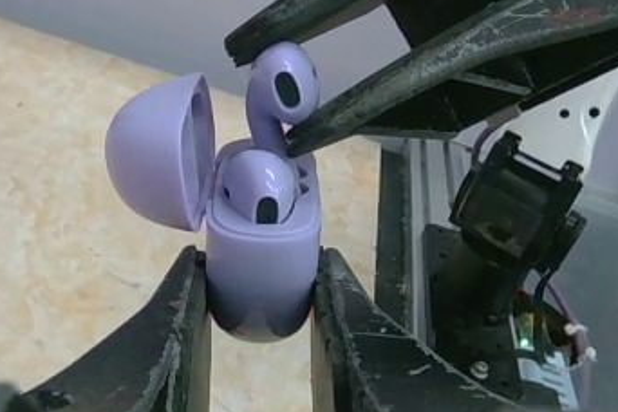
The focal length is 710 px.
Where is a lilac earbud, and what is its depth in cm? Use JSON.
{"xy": [280, 84], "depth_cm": 12.4}
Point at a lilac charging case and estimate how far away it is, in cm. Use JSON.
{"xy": [165, 168], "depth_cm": 11.6}
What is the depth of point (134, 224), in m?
0.57
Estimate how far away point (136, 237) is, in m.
0.56
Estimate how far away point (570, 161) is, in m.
0.48
